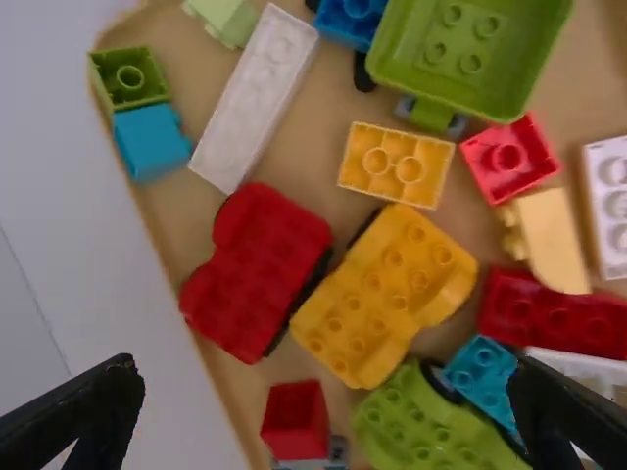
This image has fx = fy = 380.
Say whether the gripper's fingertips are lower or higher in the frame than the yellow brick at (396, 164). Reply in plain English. The gripper's fingertips are lower in the frame.
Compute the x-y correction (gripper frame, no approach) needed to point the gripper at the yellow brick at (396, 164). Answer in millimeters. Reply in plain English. The sideways and vertical offset from the gripper's axis to the yellow brick at (396, 164) is 35 millimeters right and 24 millimeters up.
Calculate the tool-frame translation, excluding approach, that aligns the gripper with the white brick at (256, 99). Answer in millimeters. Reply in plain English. Aligning the claw with the white brick at (256, 99) in the end effector's frame takes 35 millimeters left and 50 millimeters up.
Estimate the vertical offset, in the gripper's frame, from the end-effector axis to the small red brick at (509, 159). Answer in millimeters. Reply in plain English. For the arm to point straight at the small red brick at (509, 159), its up/down shift in the end effector's frame is 29 millimeters up.
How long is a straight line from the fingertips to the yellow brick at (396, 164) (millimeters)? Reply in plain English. The distance from the fingertips to the yellow brick at (396, 164) is 117 millimeters.
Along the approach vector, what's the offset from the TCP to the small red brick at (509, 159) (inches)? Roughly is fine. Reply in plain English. Projected onto the approach axis, the distance from the fingertips to the small red brick at (509, 159) comes to 4 inches.
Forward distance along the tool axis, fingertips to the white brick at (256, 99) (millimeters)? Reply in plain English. Measured along the approach axis, the fingertips are short of the white brick at (256, 99) by 143 millimeters.
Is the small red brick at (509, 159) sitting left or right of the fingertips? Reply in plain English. From the hand's current position, the small red brick at (509, 159) is to the right.
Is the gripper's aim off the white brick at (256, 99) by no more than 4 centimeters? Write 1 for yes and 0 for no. 0
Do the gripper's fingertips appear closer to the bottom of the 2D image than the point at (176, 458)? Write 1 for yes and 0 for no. 0.
